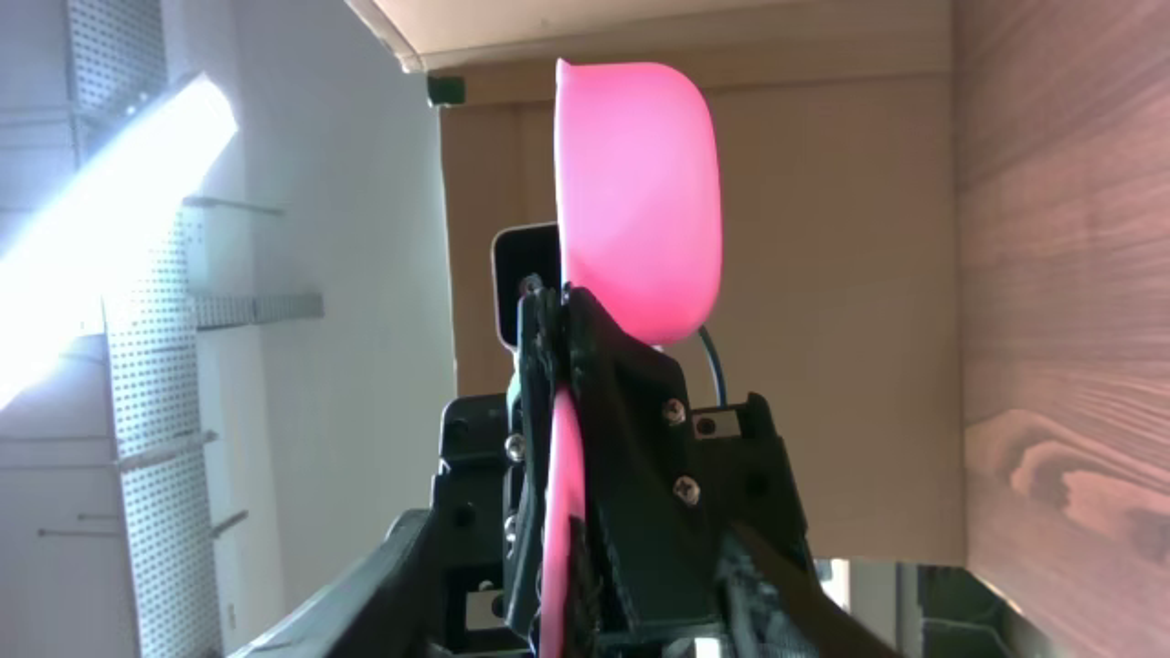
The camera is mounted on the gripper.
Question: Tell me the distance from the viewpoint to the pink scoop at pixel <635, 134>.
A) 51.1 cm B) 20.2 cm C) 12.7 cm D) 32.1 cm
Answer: C)

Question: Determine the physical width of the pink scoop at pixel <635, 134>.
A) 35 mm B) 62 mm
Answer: A)

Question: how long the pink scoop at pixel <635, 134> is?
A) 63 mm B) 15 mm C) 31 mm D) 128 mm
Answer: A)

